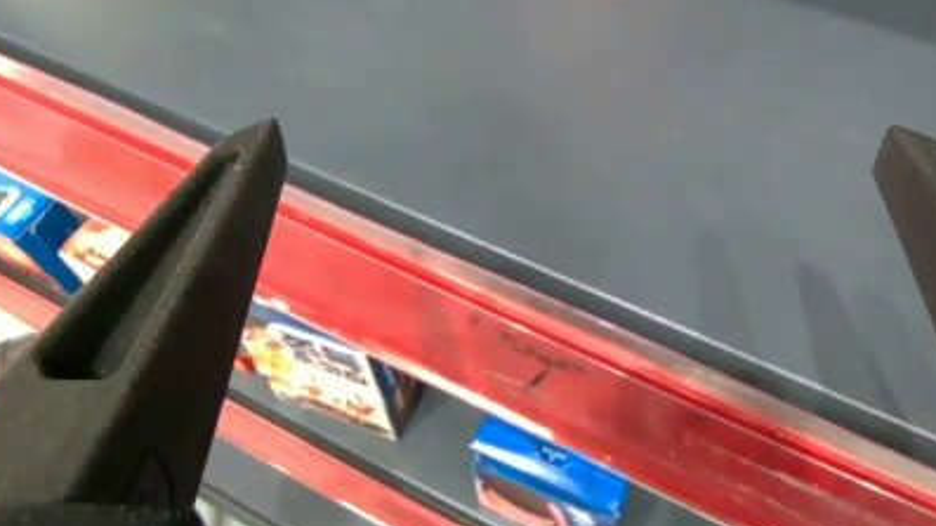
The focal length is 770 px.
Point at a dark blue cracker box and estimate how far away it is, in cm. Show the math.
Location: (543, 487)
Edge pixels: (473, 451), (616, 523)
Size in pixels = sqrt((616 - 473)**2 + (523 - 451)**2) = 160 px
Actual size ~ 8.6 cm
Distance = focal length * actual size / size in pixels = 770 * 8.6 / 160 = 41.4 cm
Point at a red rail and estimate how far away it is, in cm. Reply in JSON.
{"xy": [814, 491], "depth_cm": 17.3}
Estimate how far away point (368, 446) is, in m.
0.512
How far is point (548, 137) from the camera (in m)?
0.213
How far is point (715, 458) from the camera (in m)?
0.180
